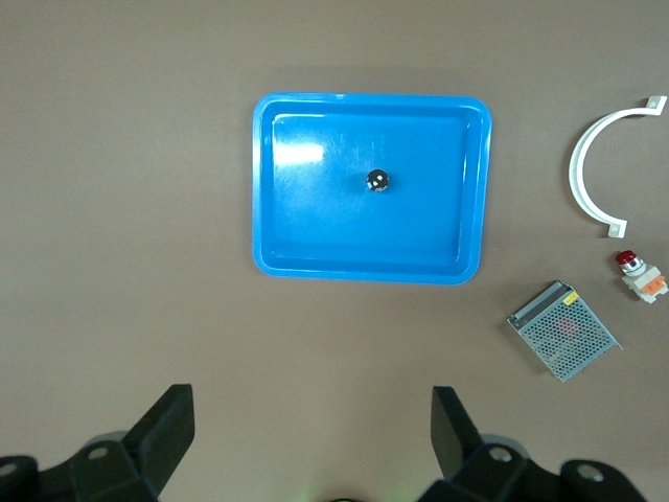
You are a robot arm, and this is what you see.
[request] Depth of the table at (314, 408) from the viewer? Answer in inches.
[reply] 26.7 in
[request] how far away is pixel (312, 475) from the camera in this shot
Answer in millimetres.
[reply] 699 mm
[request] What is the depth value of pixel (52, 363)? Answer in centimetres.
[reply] 68.7 cm
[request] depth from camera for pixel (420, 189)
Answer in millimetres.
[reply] 606 mm
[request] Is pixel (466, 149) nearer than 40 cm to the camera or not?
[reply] No
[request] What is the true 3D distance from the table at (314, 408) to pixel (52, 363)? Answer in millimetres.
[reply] 454 mm
